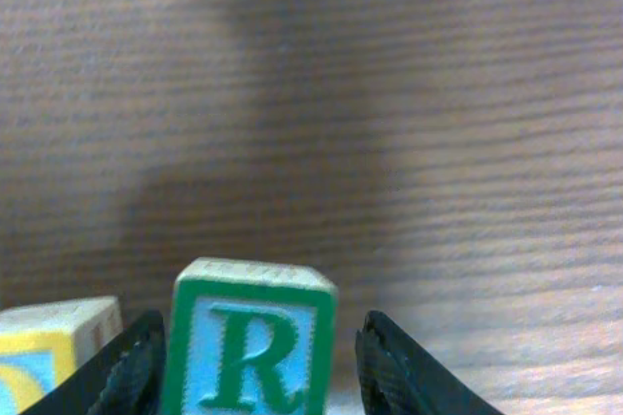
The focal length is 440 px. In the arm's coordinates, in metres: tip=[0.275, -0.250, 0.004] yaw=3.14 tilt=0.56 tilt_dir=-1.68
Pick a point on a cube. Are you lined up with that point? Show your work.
Cube: at (253, 312)
Where the gripper would land: (254, 337)
Offset right in the picture ≈ -0.001 m
Offset up in the picture ≈ 0.008 m
Picture right, in the arm's axes = (cos(yaw), sin(yaw)) = (cos(3.14), sin(3.14)) = (-1.000, 0.002)
Picture up, in the arm's axes = (-sin(yaw), cos(yaw)) = (-0.002, -1.000)
Move = offset right × picture right + offset up × picture up = -0.001 × (-1.000, 0.002) + 0.008 × (-0.002, -1.000) = (0.001, -0.008) m
Goal = tip + move = (0.275, -0.250) + (0.001, -0.008) = (0.276, -0.258) m
Distance to move = √(0.001² + (-0.008)²) = 0.008 m
Lined up (within 0.02 m)? 0.008 < 0.02, so yes
